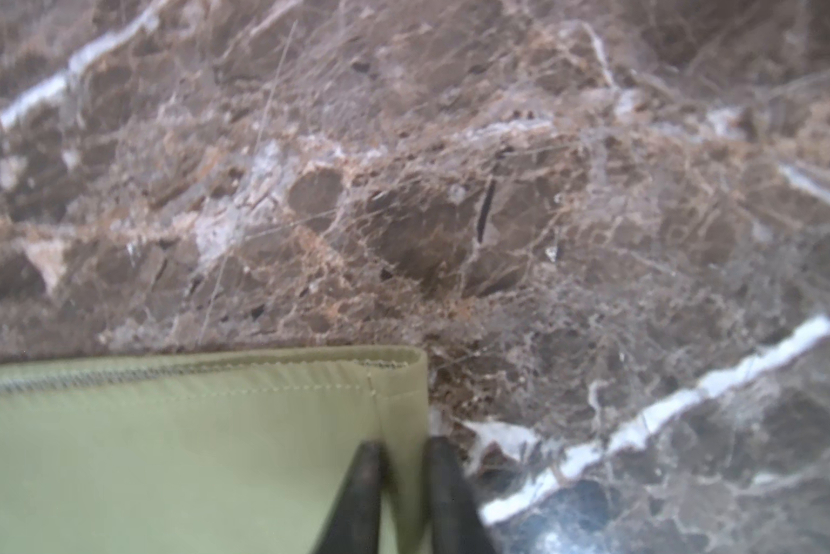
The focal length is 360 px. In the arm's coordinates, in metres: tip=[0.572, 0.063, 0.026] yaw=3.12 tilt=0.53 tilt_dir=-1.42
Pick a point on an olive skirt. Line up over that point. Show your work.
Olive skirt: at (140, 464)
Spot straight below the gripper: (403, 455)
Gap right in the picture ≈ -0.075 m
Gap up in the picture ≈ -0.006 m
Picture right, in the arm's axes = (cos(yaw), sin(yaw)) = (cos(3.12), sin(3.12)) = (-1.000, 0.022)
Picture up, in the arm's axes = (-sin(yaw), cos(yaw)) = (-0.022, -1.000)
Move = gap right · picture right + gap up · picture up = -0.075 · (-1.000, 0.022) + (-0.006) · (-0.022, -1.000) = (0.075, 0.004) m
New position = tip + move = (0.572, 0.063) + (0.075, 0.004) = (0.647, 0.067) m
Distance to move = √(0.075² + 0.004²) = 0.075 m
Lined up before moving (within 0.02 m)? 0.075 ≥ 0.02, so no
